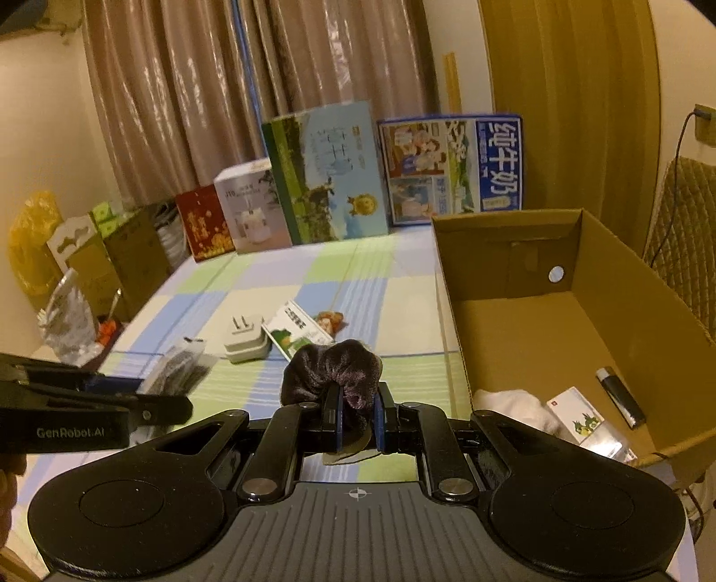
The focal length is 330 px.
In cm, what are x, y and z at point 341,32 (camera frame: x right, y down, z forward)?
(-6.6, -115.6, 104.1)

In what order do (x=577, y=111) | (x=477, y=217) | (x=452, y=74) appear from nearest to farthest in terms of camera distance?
(x=477, y=217), (x=577, y=111), (x=452, y=74)

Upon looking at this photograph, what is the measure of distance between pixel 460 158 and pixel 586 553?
2.099ft

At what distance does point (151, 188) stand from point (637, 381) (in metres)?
2.12

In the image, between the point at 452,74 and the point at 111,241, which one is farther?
the point at 111,241

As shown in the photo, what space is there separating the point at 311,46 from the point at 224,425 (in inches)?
61.59

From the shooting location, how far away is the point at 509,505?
0.05 m

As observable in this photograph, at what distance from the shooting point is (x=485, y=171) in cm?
56.6

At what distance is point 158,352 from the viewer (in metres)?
0.47

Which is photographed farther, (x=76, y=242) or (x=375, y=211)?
(x=76, y=242)

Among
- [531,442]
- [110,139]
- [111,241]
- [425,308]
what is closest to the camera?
[531,442]

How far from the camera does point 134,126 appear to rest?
1.33m

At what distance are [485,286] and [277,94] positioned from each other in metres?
1.32

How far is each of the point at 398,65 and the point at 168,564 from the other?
5.137ft

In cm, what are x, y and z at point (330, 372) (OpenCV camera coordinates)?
(-1.1, 2.5, 13.4)

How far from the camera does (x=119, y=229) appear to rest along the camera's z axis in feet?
3.41

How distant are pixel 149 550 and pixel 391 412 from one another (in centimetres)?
7.8

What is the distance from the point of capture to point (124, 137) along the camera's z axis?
1374mm

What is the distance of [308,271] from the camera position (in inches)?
23.23

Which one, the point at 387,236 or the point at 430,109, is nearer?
the point at 387,236

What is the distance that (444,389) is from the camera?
33.8 cm

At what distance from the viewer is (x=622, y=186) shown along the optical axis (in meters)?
0.61

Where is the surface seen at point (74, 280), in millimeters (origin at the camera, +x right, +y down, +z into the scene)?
(-1020, -107, 885)
